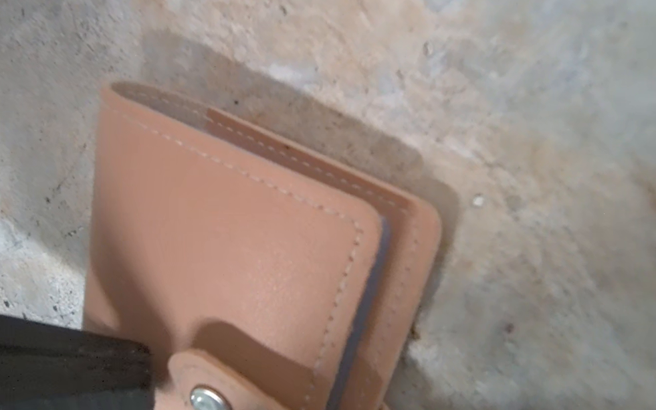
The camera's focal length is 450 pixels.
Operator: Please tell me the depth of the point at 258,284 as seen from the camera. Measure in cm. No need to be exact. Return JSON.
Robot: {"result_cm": 9}
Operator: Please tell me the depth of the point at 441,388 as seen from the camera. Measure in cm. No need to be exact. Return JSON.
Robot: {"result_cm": 9}
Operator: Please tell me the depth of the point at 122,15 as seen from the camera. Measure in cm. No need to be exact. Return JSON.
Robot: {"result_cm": 12}
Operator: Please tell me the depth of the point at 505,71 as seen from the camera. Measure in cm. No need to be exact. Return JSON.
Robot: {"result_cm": 8}
